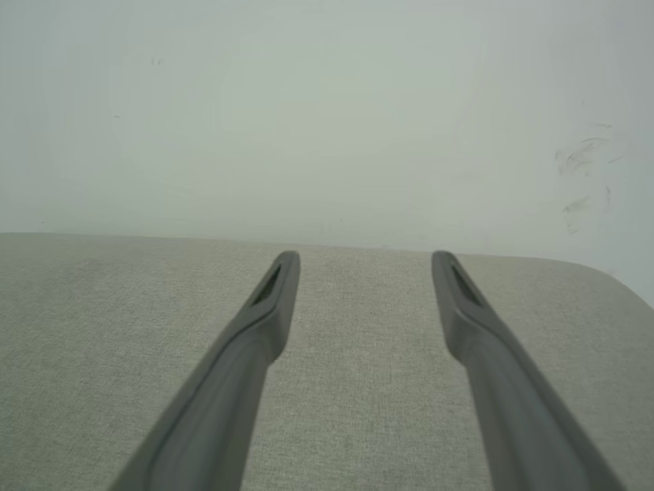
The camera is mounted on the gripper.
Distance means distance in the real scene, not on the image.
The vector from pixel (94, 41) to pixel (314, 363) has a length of 670 mm.
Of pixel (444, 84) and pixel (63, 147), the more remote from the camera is pixel (63, 147).
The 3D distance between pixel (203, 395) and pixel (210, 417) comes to 5 mm.
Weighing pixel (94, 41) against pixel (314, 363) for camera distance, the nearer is pixel (314, 363).
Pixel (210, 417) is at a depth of 65 mm.
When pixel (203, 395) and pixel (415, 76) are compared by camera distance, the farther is pixel (415, 76).
